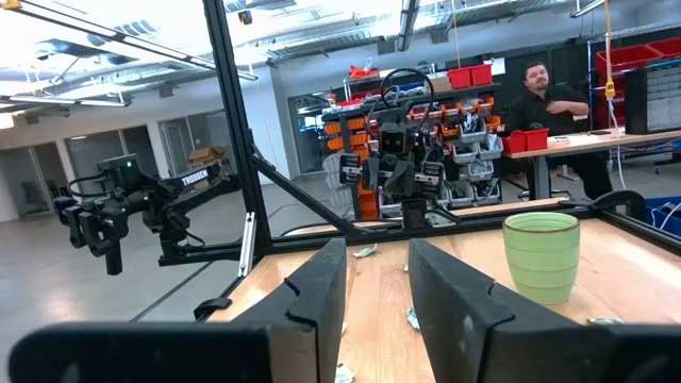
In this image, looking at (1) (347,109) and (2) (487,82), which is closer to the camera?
(2) (487,82)

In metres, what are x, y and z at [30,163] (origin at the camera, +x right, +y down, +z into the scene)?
(-4.775, -0.465, 5.219)

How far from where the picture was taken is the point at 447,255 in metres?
0.091

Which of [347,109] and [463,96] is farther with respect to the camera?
[347,109]

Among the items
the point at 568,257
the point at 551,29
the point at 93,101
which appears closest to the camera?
the point at 568,257

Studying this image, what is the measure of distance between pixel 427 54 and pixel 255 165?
16.098 feet

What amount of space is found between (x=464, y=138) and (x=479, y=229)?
1639 millimetres

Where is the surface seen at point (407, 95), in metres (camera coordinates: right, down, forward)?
(0.455, -0.697, 2.438)

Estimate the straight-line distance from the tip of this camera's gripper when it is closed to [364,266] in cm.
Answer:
56.7

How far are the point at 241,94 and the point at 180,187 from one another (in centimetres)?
27.2

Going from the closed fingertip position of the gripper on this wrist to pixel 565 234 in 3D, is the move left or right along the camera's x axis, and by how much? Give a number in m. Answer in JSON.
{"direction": "right", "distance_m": 0.257}

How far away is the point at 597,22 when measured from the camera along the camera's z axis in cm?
446.0

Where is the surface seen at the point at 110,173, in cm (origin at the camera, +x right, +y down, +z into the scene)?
(-49.2, -4.2, 72.4)

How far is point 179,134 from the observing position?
5438 millimetres

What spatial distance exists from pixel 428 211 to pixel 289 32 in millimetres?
4315

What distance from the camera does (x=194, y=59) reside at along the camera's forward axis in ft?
14.899

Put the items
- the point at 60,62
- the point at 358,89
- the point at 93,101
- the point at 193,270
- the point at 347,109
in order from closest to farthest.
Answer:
1. the point at 347,109
2. the point at 193,270
3. the point at 358,89
4. the point at 60,62
5. the point at 93,101

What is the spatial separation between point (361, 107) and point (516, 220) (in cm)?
231.3

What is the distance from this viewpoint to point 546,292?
0.436 m

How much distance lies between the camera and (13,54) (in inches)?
147.31

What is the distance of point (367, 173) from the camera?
0.595 m

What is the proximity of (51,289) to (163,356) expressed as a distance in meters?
4.255

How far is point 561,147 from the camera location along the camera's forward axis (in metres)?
2.170

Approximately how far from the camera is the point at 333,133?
2808 mm

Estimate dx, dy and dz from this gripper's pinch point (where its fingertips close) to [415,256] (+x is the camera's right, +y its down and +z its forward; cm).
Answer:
(1.0, -0.1, -1.3)

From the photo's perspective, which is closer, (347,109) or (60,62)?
(347,109)

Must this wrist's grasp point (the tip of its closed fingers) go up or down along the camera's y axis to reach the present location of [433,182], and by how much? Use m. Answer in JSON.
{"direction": "up", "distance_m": 0.038}
